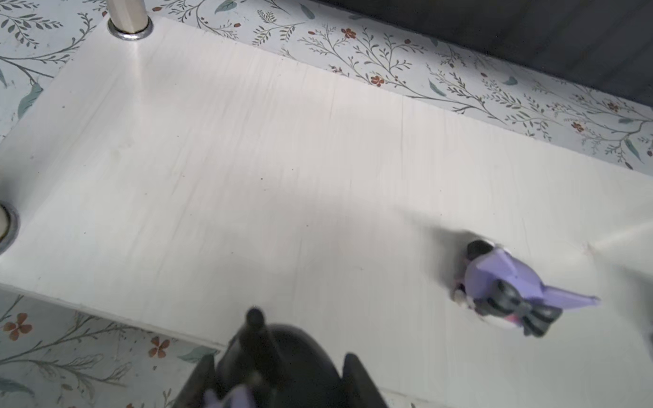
Input: If I'm looking through this camera, how far away is pixel (156, 306)?
Output: 0.143 meters
Input: How far back from the lens is pixel (607, 131)?
Output: 0.454 meters
Input: the camera and pixel (376, 404) more than 0.045 meters apart? Answer yes or no.
Output: yes
Input: Guess how far pixel (298, 315) is from the lens.
Output: 0.163 meters
Input: If I drew a straight line from pixel (376, 404) to pixel (607, 131), how long would it be?
Output: 0.521 meters
